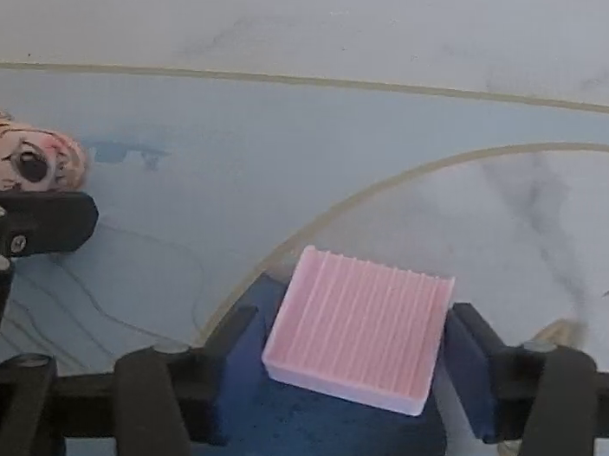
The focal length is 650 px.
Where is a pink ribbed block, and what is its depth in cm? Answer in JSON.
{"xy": [359, 327], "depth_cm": 14.7}
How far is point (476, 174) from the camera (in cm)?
21.0
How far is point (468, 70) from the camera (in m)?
0.244
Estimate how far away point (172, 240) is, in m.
0.194
